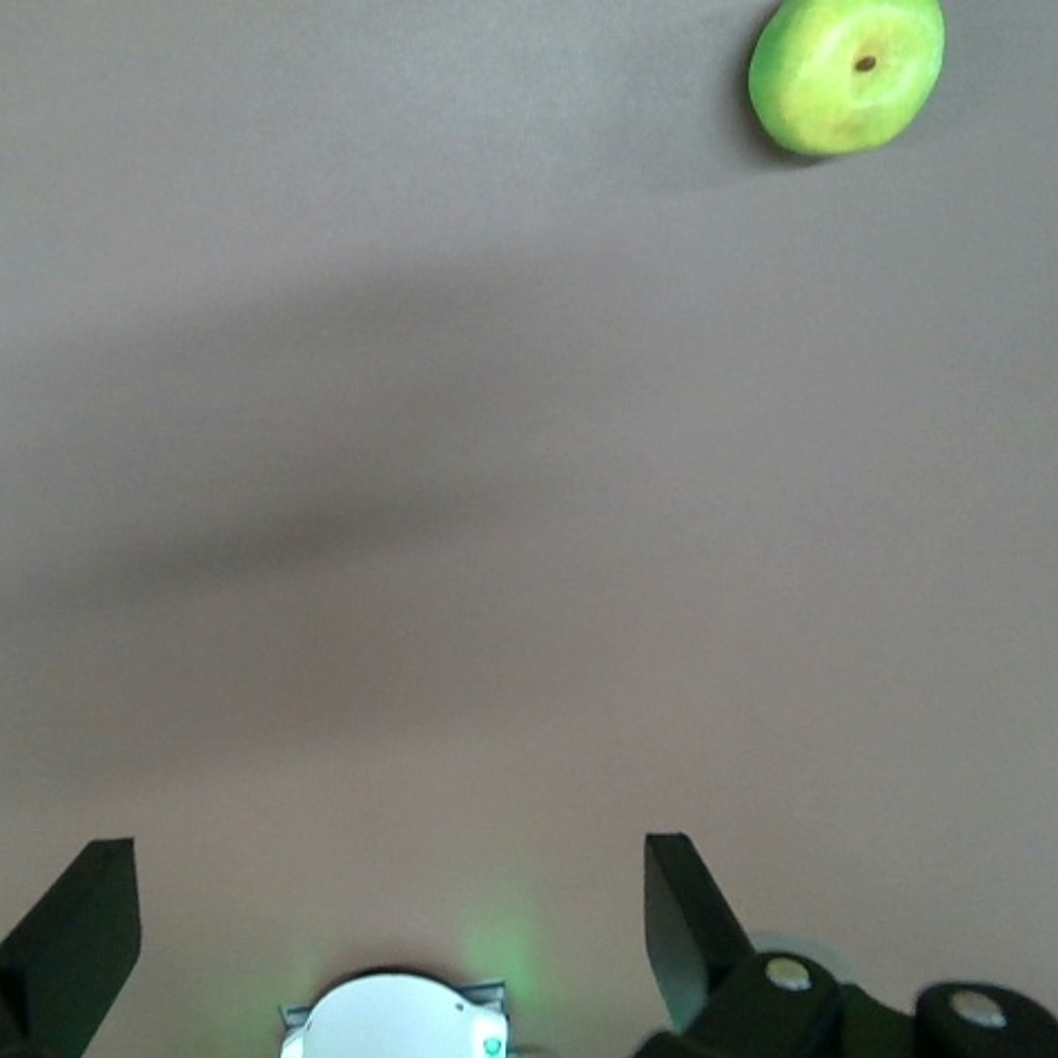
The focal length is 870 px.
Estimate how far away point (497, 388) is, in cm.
50.5
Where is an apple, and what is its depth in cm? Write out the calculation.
Position in the image: (840, 67)
Opposite edges: (749, 77), (936, 77)
Size in pixels = 936 - 749 = 187 px
Real size: about 8.2 cm
Distance = focal length * real size / size in pixels = 870 * 8.2 / 187 = 38.1 cm
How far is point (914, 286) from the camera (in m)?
0.482
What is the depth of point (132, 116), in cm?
44.8
